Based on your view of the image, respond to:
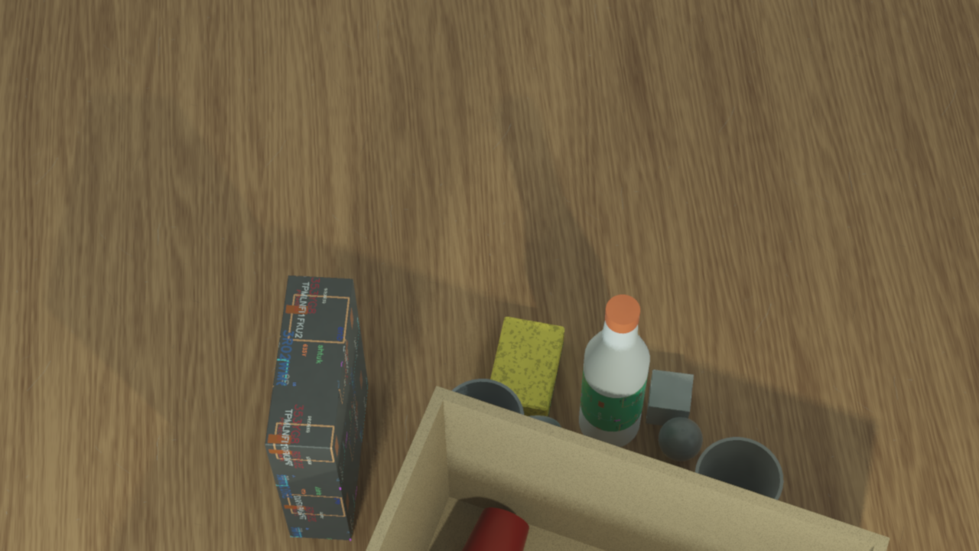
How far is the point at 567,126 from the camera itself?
1.955m

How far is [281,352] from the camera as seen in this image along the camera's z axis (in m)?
1.581

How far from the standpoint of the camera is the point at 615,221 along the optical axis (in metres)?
1.896

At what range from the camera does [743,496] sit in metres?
1.508

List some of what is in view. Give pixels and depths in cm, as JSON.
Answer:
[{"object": "cube", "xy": [668, 396], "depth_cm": 175.2}, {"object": "sponge", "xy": [529, 362], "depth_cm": 178.1}]

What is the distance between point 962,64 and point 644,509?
70.3 centimetres

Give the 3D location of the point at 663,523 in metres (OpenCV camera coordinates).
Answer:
(0.155, 0.220, 1.609)

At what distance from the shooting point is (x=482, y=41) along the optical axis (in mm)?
2011

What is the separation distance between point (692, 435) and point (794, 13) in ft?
1.822

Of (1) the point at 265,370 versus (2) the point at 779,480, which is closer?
(2) the point at 779,480

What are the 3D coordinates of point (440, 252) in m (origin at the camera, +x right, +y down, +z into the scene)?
(-0.050, -0.023, 1.878)

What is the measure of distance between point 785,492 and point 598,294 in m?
0.279

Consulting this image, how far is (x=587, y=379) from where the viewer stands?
167.4 cm

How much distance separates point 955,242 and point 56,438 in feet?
3.068

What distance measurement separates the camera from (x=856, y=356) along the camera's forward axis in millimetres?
1817

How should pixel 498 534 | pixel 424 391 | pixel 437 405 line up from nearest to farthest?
1. pixel 437 405
2. pixel 498 534
3. pixel 424 391

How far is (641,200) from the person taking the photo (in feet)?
6.260

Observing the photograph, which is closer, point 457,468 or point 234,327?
point 457,468
